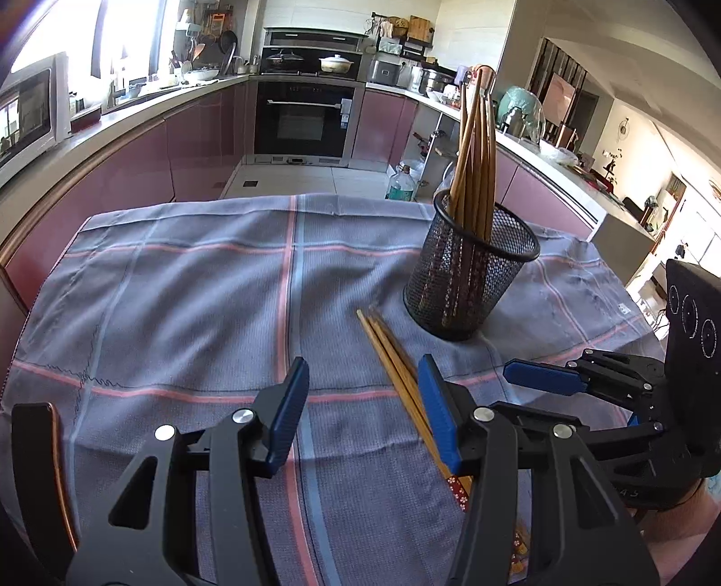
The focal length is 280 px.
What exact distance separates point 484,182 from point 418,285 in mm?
105

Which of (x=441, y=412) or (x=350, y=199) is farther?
(x=350, y=199)

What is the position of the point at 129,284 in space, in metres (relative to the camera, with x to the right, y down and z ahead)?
(-0.208, -0.006, 0.182)

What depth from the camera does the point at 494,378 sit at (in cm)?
20.1

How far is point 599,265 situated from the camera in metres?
0.407

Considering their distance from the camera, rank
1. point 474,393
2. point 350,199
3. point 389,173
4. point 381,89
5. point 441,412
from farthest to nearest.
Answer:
point 389,173, point 381,89, point 350,199, point 474,393, point 441,412

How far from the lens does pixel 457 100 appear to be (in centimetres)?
142.3

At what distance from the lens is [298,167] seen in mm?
2104

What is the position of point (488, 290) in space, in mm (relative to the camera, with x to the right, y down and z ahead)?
(92, 0, 188)

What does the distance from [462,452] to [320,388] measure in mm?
121

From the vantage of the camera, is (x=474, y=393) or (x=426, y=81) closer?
(x=474, y=393)

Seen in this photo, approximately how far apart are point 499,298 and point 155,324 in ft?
0.890

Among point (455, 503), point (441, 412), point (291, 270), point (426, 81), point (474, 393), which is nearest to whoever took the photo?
point (441, 412)

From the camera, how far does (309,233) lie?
0.281 meters

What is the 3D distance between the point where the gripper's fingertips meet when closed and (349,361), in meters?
0.063

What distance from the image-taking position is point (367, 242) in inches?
11.40

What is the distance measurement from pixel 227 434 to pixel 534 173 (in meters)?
1.051

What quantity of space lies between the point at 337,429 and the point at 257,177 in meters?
2.124

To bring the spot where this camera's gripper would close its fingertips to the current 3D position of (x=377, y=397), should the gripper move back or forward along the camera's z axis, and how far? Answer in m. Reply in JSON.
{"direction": "forward", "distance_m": 0.045}

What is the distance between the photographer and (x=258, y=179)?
1852 millimetres

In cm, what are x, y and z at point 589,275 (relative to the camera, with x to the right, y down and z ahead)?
(39.9, -2.7, 36.9)

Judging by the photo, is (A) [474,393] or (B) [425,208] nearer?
(A) [474,393]

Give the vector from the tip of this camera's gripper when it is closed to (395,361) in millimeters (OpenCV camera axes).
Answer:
(24, 16, 63)

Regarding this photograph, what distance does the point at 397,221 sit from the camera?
32.8cm

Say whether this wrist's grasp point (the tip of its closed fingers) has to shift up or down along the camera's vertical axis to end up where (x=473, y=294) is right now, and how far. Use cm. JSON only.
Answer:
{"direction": "up", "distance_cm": 3.3}

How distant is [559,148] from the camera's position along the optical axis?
0.778 meters

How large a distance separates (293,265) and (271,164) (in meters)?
2.228
